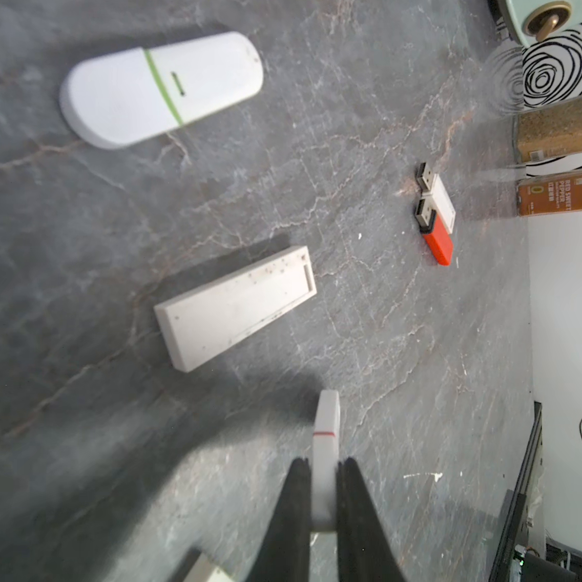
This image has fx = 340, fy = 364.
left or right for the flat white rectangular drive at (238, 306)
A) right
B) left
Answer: B
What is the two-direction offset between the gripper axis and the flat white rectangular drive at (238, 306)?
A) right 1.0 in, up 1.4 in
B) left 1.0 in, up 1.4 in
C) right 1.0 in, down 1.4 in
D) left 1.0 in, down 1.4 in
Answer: B
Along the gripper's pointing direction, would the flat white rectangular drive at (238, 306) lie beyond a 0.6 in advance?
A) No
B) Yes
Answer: B
